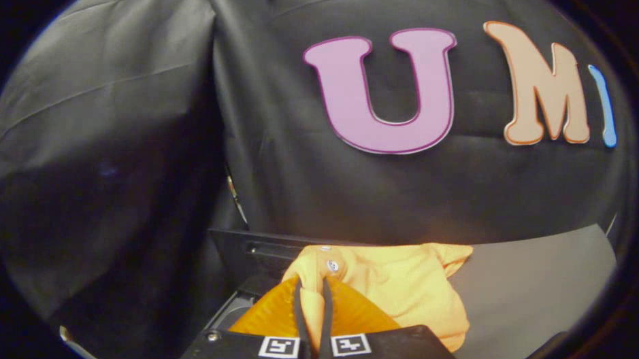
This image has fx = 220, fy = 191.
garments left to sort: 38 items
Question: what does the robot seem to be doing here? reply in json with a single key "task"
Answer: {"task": "handling a piece of yellow-orange fabric"}

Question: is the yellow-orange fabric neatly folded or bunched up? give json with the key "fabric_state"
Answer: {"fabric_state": "bunched up"}

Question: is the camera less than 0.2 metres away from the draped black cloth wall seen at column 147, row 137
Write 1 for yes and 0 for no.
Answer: 0

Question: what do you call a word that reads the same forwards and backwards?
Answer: a palindrome

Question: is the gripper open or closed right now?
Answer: closed, or nearly, pinching something

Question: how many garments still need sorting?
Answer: 38 items

